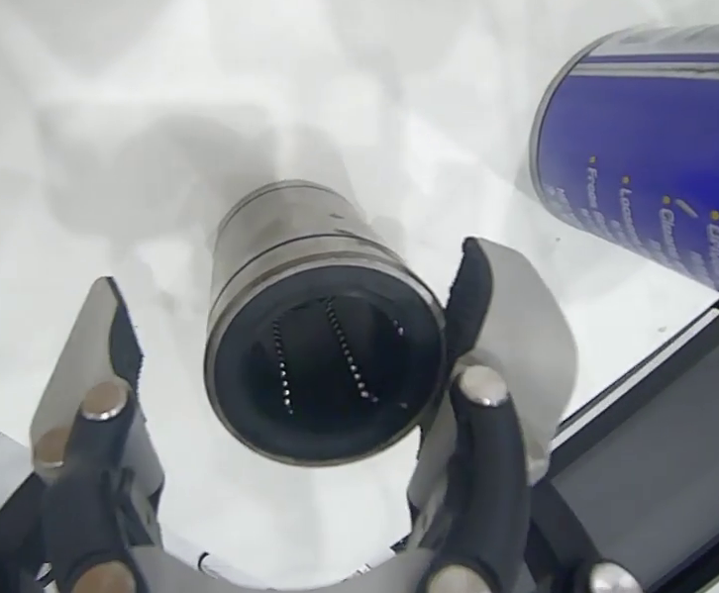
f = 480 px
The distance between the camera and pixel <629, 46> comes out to 13.4 centimeters.
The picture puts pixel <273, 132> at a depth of 13.8 centimeters.
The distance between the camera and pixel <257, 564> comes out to 21.8 centimeters.
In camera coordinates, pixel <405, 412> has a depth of 10.6 centimeters.
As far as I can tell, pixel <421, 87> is 14.3 centimeters from the camera.
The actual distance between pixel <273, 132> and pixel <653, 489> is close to 64.0 centimeters.
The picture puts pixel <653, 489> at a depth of 58.5 centimeters.
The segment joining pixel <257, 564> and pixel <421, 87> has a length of 21.3 centimeters.
